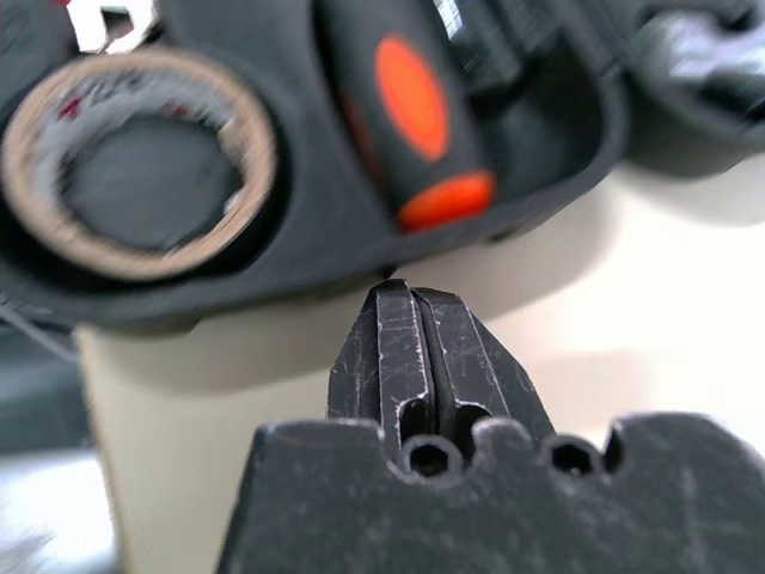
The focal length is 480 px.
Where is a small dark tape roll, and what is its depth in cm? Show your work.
Location: (139, 160)
Edge pixels: (50, 249), (228, 71)
Size in the image = √((228 − 50)² + (249 − 71)²) = 252 px
Real size ≈ 5.0 cm
Distance = focal length × real size ÷ size in the image = 480 × 5.0 ÷ 252 = 9.5 cm
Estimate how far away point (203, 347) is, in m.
0.108
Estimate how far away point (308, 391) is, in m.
0.107
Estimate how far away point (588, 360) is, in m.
0.118
